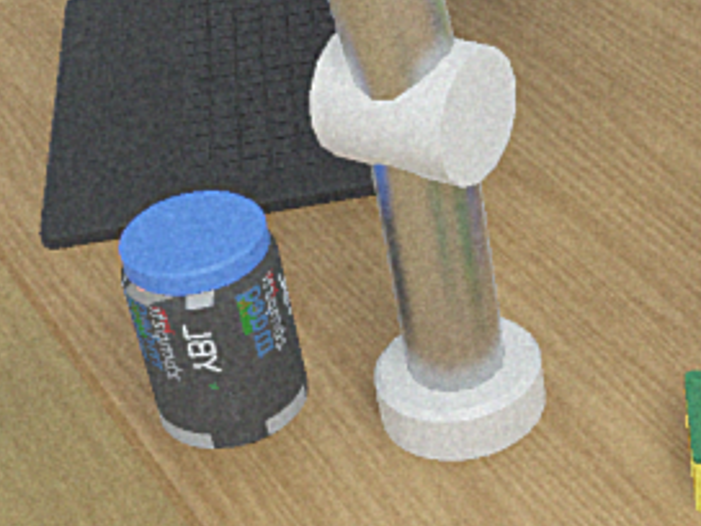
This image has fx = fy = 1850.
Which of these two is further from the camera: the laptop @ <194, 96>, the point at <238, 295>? the laptop @ <194, 96>
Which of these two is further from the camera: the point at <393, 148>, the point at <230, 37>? the point at <230, 37>
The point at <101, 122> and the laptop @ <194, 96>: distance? approximately 0.06m
